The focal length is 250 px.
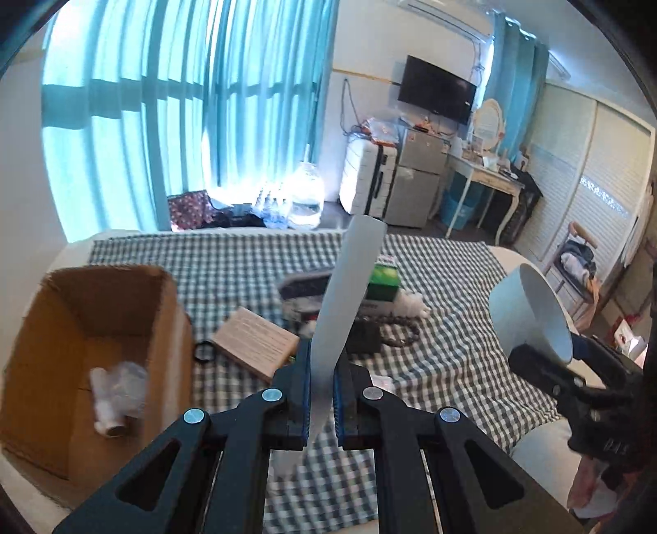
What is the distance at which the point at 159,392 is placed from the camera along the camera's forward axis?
15.7cm

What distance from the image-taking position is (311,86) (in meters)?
1.461

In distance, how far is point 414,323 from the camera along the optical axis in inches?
15.72

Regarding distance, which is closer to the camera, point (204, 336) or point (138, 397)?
point (138, 397)

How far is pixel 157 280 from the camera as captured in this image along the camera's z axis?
22.5cm

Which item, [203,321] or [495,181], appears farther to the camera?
[495,181]

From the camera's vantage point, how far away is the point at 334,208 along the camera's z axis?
194.7 cm

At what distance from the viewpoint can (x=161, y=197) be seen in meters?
1.075

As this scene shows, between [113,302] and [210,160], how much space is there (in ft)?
6.074

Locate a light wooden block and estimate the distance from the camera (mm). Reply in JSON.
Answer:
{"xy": [256, 342], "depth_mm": 312}

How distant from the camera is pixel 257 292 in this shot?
0.404 m

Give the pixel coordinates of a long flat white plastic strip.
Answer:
[345, 295]

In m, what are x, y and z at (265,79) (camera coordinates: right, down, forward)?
(-0.384, -1.465, 1.381)

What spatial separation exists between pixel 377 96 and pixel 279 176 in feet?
3.363

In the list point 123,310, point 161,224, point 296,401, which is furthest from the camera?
point 161,224

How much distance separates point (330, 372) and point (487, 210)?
2.716 m

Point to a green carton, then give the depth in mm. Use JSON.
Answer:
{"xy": [383, 282], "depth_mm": 361}

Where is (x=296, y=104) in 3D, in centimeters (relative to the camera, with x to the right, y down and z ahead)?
(-16.0, -131.6, 155.4)

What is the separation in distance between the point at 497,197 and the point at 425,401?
244.3 cm

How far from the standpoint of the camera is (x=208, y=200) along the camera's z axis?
1.534 meters
